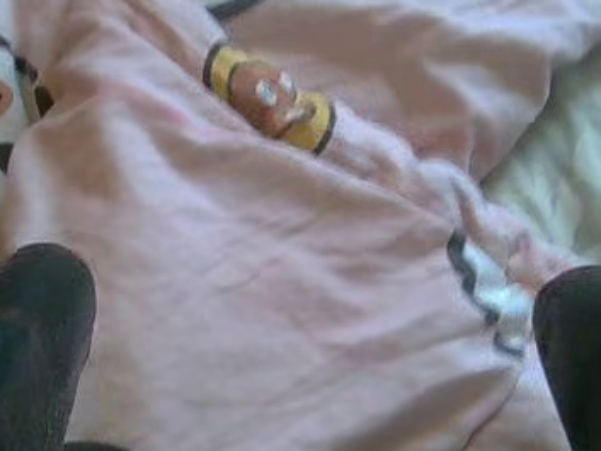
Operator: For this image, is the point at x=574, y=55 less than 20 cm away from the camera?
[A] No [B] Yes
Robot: A
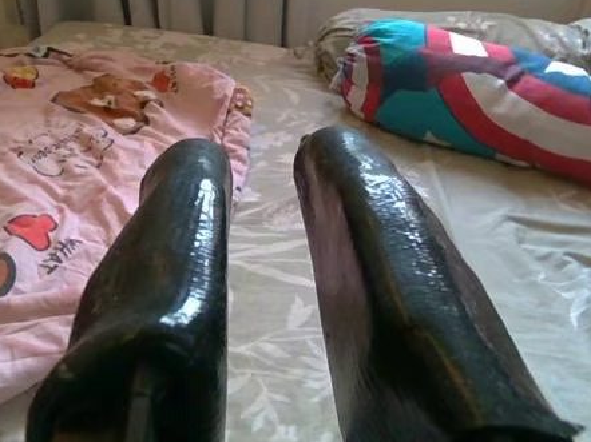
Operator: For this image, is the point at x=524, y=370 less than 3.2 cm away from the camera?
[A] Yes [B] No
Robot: B
